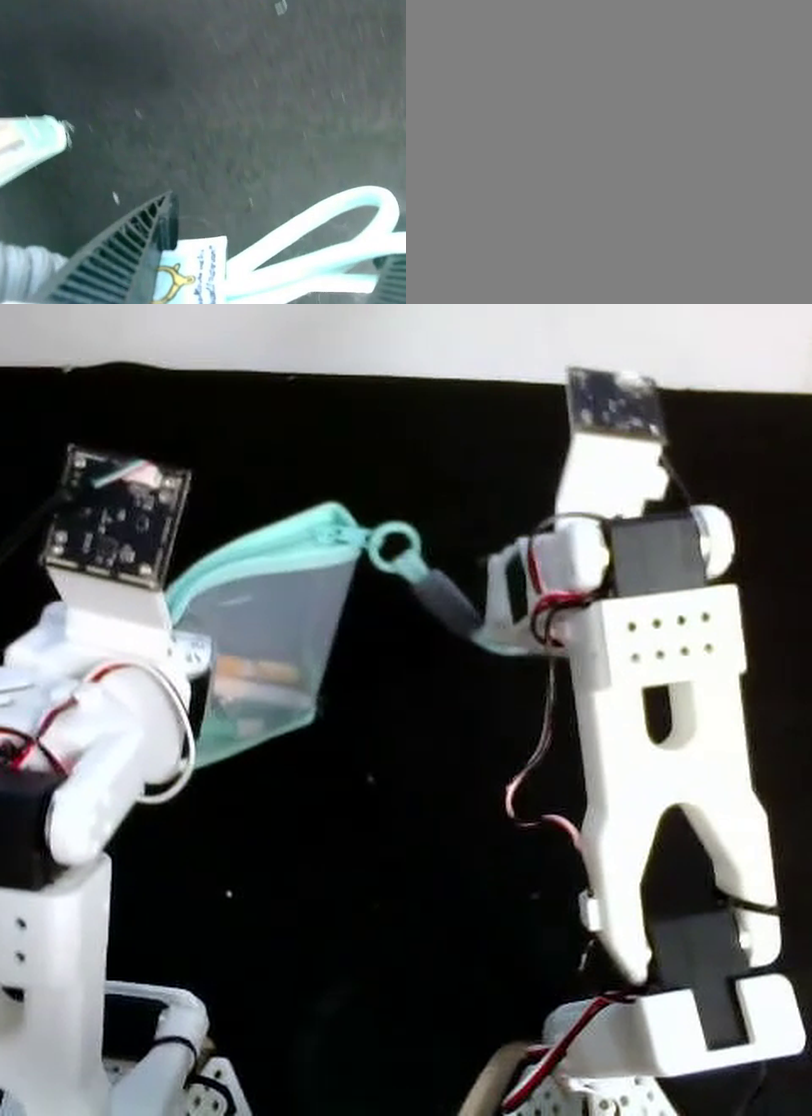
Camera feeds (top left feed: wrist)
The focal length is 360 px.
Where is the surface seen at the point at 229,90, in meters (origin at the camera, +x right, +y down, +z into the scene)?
(0.020, -0.046, 0.268)

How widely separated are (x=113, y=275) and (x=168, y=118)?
187mm

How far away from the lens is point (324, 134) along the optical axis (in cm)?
26.7

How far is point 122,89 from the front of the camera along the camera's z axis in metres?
0.272

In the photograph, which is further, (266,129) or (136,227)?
(266,129)

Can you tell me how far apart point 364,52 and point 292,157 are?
0.091 meters

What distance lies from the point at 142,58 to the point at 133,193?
0.336 ft

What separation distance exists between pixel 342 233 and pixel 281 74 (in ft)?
0.417

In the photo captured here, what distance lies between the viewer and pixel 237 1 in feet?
0.861

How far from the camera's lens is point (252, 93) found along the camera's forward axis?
0.877ft

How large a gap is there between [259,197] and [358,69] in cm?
11.7

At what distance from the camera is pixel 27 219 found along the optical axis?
285 mm

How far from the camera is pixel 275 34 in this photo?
26.3 cm

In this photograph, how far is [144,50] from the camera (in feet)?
0.882

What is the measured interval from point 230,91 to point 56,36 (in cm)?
13.6

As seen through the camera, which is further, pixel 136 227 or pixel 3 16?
pixel 3 16

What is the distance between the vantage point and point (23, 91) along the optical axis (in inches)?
10.88

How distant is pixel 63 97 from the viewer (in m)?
0.275

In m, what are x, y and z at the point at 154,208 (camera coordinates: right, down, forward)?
(-0.017, 0.020, 0.131)

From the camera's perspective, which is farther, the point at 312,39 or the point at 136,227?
the point at 312,39

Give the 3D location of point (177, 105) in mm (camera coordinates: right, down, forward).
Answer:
(-19, -35, 271)
